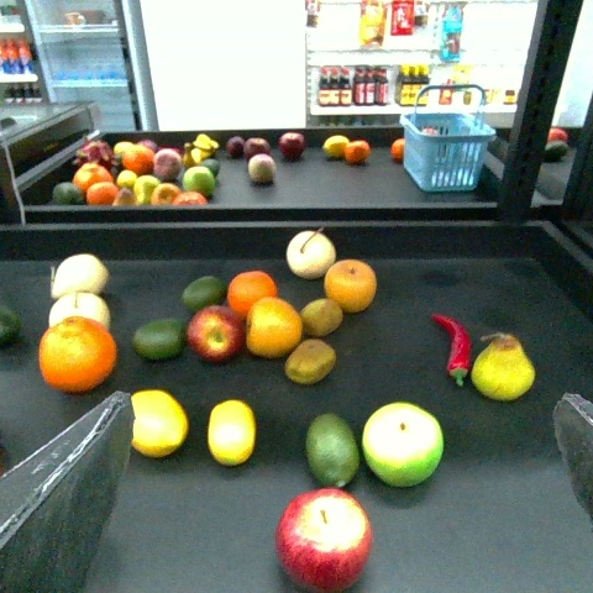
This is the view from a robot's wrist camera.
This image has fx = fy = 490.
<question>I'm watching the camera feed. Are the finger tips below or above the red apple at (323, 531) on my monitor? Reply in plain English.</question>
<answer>The finger tips appear above the red apple at (323, 531) in the picture.</answer>
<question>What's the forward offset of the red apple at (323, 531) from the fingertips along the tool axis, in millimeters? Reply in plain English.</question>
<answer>Looks like 194 mm.</answer>
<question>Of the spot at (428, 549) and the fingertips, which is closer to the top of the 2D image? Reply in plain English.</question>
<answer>The fingertips are closer to the top edge than the spot at (428, 549).</answer>
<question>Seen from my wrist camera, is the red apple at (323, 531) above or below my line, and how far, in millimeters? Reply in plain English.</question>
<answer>Moving 318 mm down aligns it.</answer>
